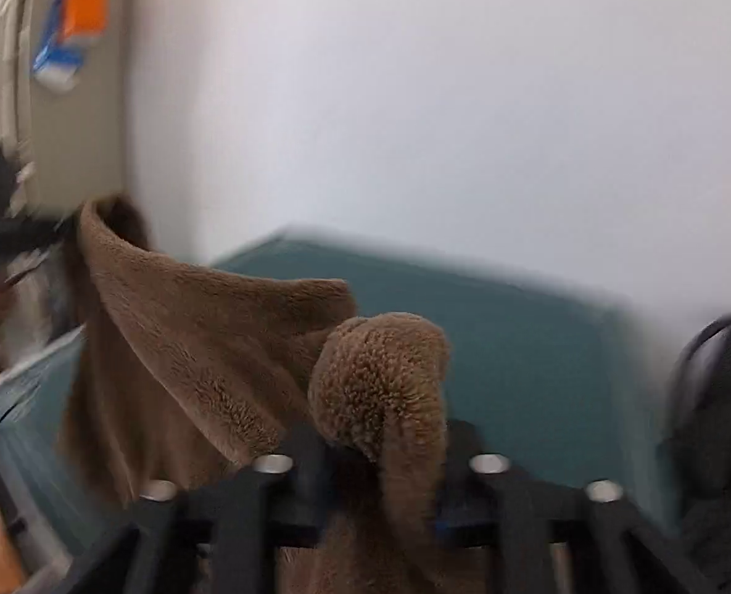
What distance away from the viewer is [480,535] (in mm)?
72

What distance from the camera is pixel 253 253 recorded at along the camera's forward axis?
675 millimetres

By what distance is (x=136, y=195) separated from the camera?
117.2 centimetres

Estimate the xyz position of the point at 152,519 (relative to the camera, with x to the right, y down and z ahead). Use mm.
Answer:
(-46, 48, 63)

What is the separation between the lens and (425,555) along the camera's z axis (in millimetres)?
87

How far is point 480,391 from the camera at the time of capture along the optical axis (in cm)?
35.4

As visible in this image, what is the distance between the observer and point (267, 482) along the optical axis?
0.256 feet

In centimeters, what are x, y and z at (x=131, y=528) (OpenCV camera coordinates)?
(-5.0, 4.9, 5.9)

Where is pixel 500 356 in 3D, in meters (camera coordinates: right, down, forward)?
(0.149, 0.066, 0.403)

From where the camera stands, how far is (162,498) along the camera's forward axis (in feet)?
0.230

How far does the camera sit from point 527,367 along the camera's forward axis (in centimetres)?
38.3

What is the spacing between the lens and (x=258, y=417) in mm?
135
